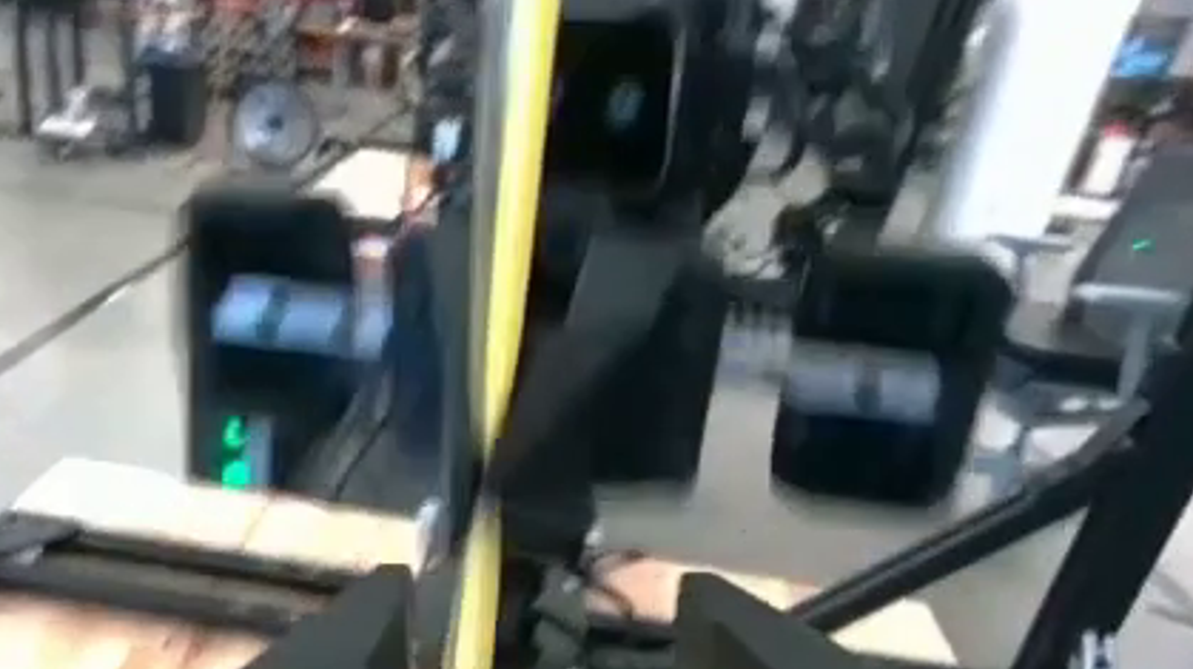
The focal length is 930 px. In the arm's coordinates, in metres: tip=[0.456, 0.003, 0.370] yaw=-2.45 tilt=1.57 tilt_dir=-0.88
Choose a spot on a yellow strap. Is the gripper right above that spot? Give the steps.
Yellow strap: at (499, 365)
Going straight down, the gripper lands: below the picture
Offset right in the picture: about -0.009 m
Offset up in the picture: about 0.076 m
Picture right, in the arm's axes = (cos(yaw), sin(yaw)) = (cos(-2.45), sin(-2.45)) = (-0.770, -0.638)
Picture up, in the arm's axes = (-sin(yaw), cos(yaw)) = (0.638, -0.770)
Move = offset right * picture right + offset up * picture up = -0.009 * (-0.770, -0.638) + 0.076 * (0.638, -0.770) = (0.055, -0.053) m
Target = tip + move = (0.456, 0.003) + (0.055, -0.053) = (0.511, -0.050) m
Distance to move = sqrt(0.055^2 + (-0.053)^2) = 0.076 m
Lined up (within 0.02 m)? 0.076 >= 0.02, so no
